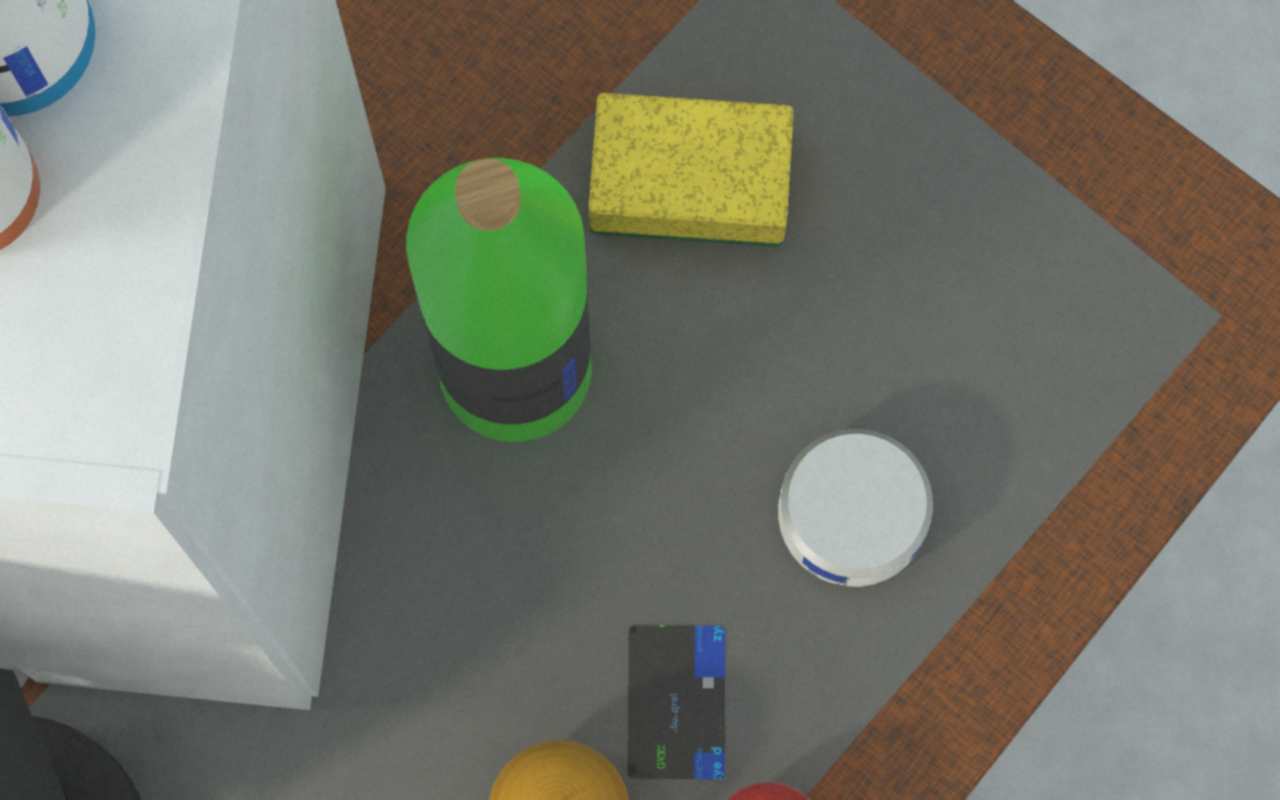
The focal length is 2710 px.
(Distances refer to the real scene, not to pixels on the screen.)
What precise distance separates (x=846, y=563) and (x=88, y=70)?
588mm

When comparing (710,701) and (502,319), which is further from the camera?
(710,701)

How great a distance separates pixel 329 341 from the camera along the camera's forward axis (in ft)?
4.660

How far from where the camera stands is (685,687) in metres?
1.515

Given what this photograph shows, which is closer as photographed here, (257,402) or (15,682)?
(257,402)

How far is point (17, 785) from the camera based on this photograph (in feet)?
4.315

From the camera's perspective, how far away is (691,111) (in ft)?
5.121

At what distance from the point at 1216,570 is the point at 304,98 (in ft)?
3.750

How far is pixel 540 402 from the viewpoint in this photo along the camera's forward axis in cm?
148.1

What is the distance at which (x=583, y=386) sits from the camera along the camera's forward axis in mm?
1533

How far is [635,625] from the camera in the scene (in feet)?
5.000

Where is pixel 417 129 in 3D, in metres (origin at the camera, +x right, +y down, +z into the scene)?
(-0.132, -0.160, 1.601)

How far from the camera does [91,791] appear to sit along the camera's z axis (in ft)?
4.808

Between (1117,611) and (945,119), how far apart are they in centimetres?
68.8

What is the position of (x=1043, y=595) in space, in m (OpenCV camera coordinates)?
(0.228, 0.110, 1.531)

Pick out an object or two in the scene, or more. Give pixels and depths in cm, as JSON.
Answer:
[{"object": "card", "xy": [676, 702], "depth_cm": 151.3}, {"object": "can", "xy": [855, 507], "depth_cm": 150.7}]

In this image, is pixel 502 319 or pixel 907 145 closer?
pixel 502 319

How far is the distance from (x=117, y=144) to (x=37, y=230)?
0.046 meters
